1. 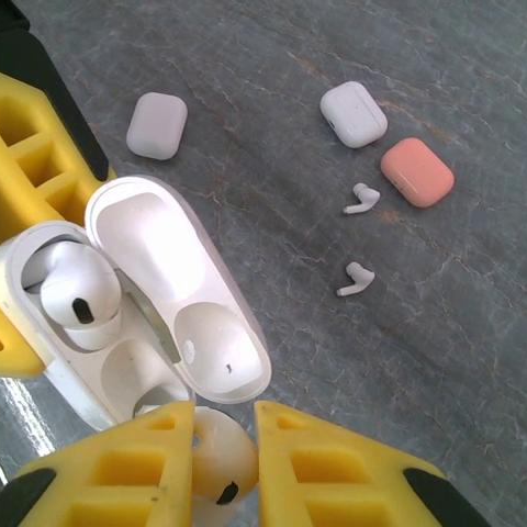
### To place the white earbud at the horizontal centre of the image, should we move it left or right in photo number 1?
Left.

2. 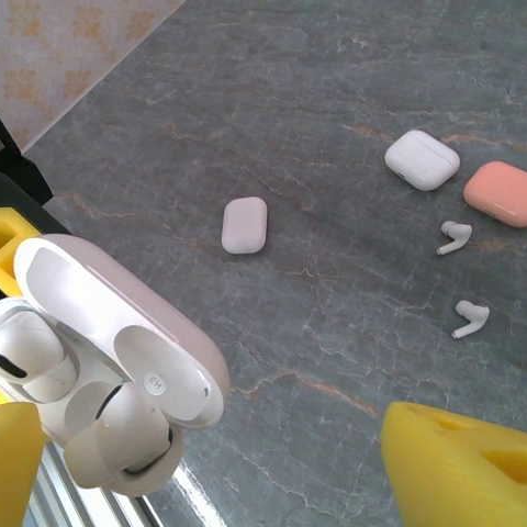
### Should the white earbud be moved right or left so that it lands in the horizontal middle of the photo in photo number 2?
Right.

